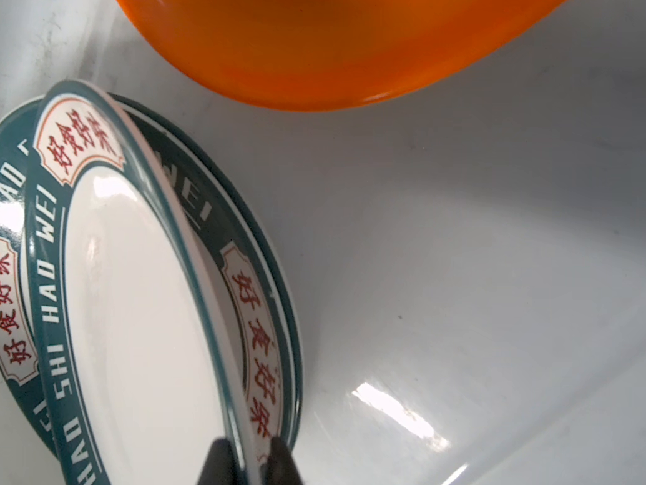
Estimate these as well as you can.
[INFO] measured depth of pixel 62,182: 14.6 centimetres
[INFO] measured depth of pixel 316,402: 16.4 centimetres
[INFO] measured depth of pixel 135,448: 16.7 centimetres
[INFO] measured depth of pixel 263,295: 13.6 centimetres
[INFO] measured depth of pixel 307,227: 14.4 centimetres
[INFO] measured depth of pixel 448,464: 15.0 centimetres
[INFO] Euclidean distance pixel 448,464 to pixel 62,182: 16.4 centimetres
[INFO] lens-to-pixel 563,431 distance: 13.4 centimetres
